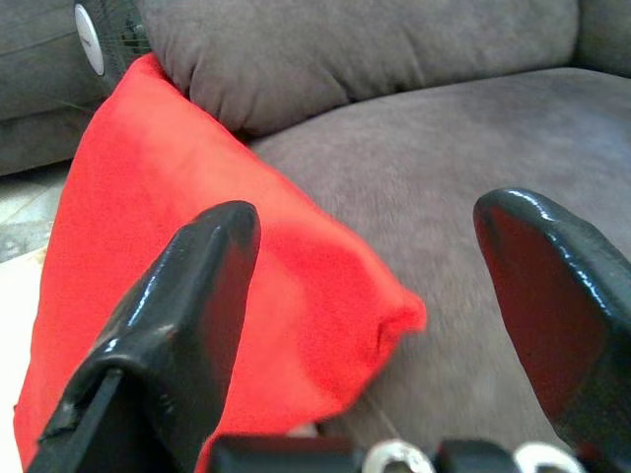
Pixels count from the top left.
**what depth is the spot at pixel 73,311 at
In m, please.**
~0.356 m

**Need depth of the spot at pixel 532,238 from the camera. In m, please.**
~0.078 m

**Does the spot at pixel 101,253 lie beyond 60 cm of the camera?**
Nope

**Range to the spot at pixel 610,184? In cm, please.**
~30.5 cm

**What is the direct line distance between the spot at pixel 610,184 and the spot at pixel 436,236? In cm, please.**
~14.9 cm

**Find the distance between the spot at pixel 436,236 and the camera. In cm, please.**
~28.2 cm

